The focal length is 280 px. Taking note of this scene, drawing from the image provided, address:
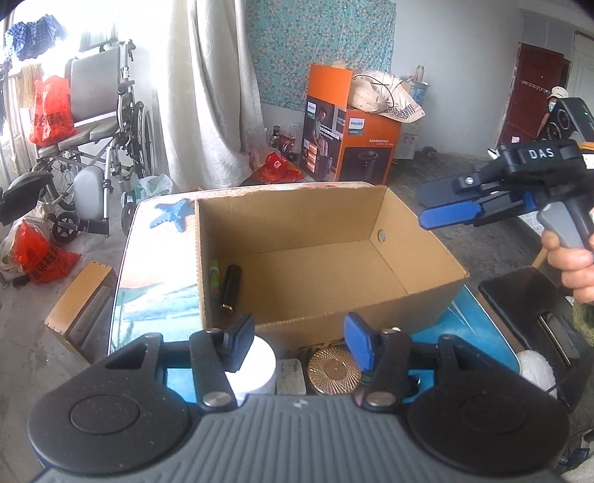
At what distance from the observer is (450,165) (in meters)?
2.447

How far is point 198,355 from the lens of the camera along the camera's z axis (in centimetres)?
8.0

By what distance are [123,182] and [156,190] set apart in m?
0.189

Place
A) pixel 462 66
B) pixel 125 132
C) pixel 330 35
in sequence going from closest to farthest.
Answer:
pixel 125 132 → pixel 330 35 → pixel 462 66

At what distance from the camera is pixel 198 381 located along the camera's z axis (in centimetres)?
6.6

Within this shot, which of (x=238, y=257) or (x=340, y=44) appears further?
(x=340, y=44)

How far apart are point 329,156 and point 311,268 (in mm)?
1260

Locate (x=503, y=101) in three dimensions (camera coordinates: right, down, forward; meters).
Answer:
(2.695, -1.992, 2.481)

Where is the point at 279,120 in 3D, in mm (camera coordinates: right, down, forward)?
(-147, -996, 1931)

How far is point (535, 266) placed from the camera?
0.632 meters

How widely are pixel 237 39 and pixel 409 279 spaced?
1226 mm

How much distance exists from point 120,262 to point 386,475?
4.268 ft

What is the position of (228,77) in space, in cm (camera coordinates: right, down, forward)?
(-33.0, -81.6, 108.0)

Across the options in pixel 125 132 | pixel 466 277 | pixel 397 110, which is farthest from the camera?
pixel 397 110

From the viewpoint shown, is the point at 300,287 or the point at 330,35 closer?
the point at 300,287

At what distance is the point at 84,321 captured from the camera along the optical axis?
0.728m

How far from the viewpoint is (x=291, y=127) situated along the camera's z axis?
1.996 m

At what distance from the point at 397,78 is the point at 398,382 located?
5.935 ft

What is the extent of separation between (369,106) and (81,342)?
1.647m

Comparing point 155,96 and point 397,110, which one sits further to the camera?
point 397,110

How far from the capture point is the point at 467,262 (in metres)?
1.305

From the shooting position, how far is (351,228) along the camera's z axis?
492 mm

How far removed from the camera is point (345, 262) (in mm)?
472
